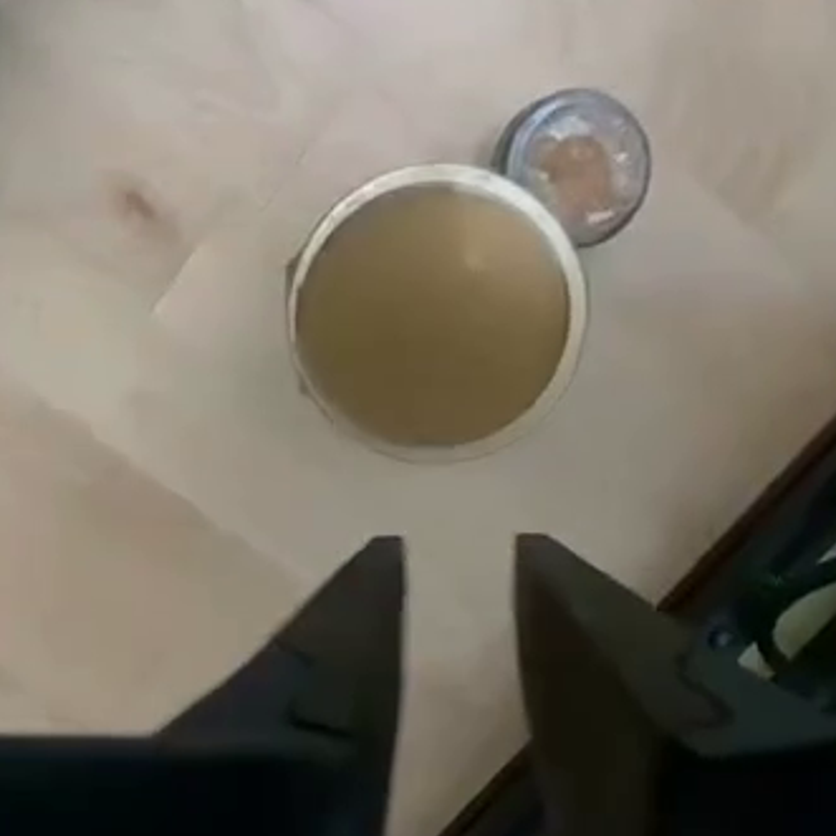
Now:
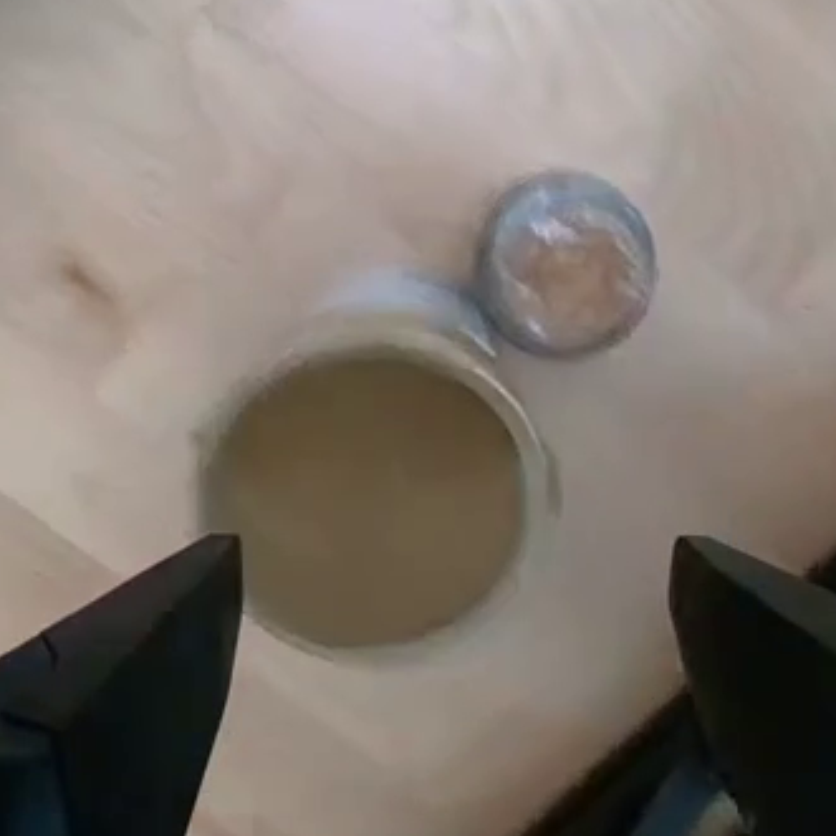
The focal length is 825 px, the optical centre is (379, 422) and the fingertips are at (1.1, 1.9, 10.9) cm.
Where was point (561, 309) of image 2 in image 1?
[573, 198]
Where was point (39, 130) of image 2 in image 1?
[105, 68]
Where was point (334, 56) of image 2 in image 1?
[371, 0]
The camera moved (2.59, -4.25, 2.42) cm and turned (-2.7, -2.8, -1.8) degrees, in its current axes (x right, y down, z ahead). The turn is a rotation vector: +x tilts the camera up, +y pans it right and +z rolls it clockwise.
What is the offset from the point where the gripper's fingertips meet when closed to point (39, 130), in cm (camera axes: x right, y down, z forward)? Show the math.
Match in image 1: (105, 68)
Lens distortion: small
Corrected for the turn = (105, 68) rotated by (2.7, 2.8, 1.8) degrees = (156, 19)
Shift in x = 156 - 39 = 117 px
Pixels from centre = 156 - 379 = -223 px
Depth = (focal length · move right - pixels from centre · move ahead) / shift = (825 · 2.59 - (-223) · 2.42) / 117 = (2136.75 - (-539.66)) / 117 = 2676.41 / 117 = 22.9 cm
Right of the camera ≈ -9.6 cm
Down from the camera ≈ -8.2 cm
Offset = (right, down, depth) - fingertips = (-9.6, -8.2, 22.9) - (1.1, 1.9, 10.9) = (-10.7, -10.1, 12.0) cm
Between the fingers? no
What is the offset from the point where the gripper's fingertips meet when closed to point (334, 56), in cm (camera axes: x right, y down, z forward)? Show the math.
Match in image 1: (371, 0)
Lens distortion: small
Corrected for the turn = (371, 0) rotated by (2.7, 2.8, 1.8) degrees = (426, -50)
Shift in y = -50 - 56 = -106 px
Pixels from centre = -50 - 422 = -472 px
Depth = (focal length · move down - pixels from centre · move ahead) / shift = (825 · (-4.25) - (-472) · 2.42) / (-106) = (-3506.25 - (-1142.24)) / (-106) = -2364.01 / (-106) = 22.3 cm
Right of the camera = (x - centre x) · depth / focal length = (334 - 379) · 22.3 / 825 = -1.2 cm
Down from the camera = (y - centre y) · depth / focal length = (56 - 422) · 22.3 / 825 = -9.9 cm
Offset = (right, down, depth) - fingertips = (-1.2, -9.9, 22.3) - (1.1, 1.9, 10.9) = (-2.3, -11.8, 11.4) cm
Between the fingers? no
